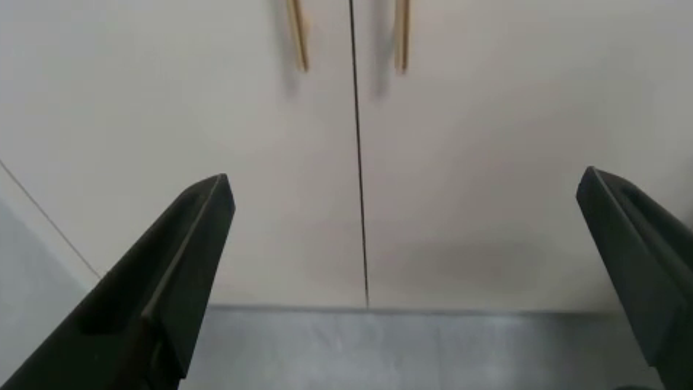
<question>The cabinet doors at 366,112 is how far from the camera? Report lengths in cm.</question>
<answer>42.4</answer>
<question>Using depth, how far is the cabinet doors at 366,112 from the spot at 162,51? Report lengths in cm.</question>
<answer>17.2</answer>
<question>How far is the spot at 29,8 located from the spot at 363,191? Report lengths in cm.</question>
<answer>31.6</answer>
